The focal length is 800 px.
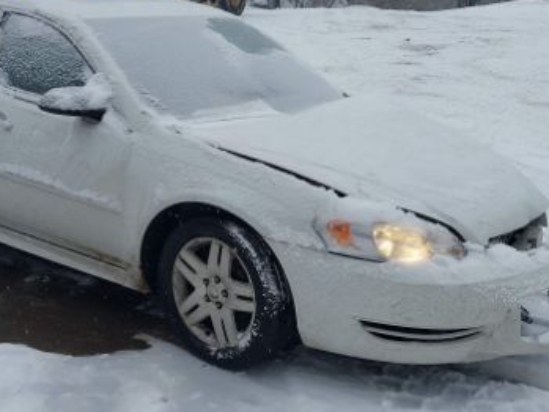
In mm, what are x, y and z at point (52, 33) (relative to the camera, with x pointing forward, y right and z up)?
(4009, -1125, 874)

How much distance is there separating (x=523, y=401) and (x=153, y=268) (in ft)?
5.51

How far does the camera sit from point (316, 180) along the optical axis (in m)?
3.23

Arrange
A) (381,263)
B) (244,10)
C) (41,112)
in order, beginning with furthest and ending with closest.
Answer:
(244,10), (41,112), (381,263)

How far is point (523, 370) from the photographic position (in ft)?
11.6

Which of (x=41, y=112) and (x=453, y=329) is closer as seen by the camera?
(x=453, y=329)

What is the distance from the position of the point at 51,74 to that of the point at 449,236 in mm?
2102

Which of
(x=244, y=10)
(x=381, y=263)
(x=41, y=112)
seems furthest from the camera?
(x=244, y=10)

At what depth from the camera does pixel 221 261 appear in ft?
11.1

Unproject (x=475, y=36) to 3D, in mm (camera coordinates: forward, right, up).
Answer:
(17507, 4346, 3659)

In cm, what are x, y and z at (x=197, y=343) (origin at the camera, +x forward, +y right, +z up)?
(351, -34, -60)

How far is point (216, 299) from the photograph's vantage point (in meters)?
3.42

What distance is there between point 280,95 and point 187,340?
143cm

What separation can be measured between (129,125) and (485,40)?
14.6 meters

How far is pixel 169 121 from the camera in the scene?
359 cm

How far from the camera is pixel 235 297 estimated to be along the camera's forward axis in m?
3.38

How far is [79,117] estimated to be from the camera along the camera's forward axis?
3.73m

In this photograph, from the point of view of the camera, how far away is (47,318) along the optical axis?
3.95 meters

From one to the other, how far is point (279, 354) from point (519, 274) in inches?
42.4

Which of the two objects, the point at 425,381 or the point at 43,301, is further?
the point at 43,301

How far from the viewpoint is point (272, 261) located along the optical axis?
3.26 metres

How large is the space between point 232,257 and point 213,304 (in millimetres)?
241
